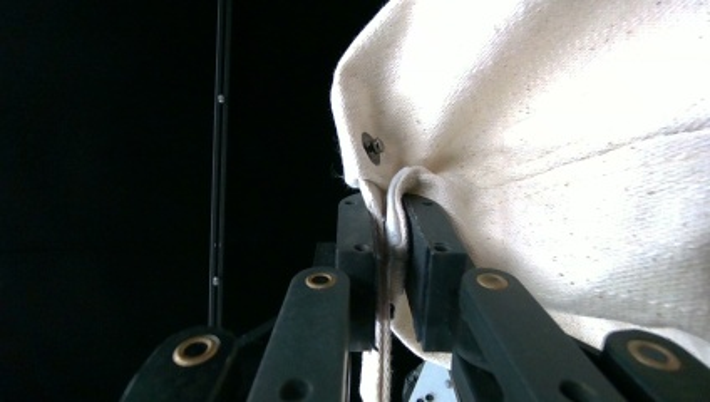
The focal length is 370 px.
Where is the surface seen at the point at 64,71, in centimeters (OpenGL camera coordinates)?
(-76.0, 34.0, -94.7)

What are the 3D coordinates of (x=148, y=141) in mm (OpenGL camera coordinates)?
(-583, 167, -1025)

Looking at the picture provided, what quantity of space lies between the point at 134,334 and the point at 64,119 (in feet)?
2.069

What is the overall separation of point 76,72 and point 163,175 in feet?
1.099

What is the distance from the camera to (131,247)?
104.1 centimetres

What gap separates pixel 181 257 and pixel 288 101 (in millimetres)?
578

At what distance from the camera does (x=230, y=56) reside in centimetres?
107.7

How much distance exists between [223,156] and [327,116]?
354 millimetres

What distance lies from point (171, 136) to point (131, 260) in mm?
376

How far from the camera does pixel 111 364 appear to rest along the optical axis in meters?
1.055

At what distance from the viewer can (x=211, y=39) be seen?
104.5 centimetres

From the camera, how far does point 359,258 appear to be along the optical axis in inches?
3.27

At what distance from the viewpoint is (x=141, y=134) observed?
1.017 meters

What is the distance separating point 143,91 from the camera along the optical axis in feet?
3.305

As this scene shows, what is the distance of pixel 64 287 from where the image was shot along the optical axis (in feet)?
3.281

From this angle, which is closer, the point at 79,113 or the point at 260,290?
the point at 79,113

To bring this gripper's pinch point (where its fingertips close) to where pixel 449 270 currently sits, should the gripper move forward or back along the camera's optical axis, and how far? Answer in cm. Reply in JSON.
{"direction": "back", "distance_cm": 3.1}

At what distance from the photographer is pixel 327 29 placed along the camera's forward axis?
3.851 feet

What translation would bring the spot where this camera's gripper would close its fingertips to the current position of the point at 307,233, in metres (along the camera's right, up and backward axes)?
(-0.166, -0.103, -1.102)

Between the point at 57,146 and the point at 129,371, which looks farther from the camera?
the point at 129,371

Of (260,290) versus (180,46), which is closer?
(180,46)

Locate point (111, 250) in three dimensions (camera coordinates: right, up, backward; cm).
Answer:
(-69.0, -14.1, -102.7)

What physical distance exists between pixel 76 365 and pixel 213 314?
0.390m

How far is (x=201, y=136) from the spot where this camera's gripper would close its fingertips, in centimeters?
107.3

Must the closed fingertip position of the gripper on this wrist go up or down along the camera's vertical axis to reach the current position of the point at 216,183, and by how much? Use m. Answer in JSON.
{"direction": "up", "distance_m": 0.058}
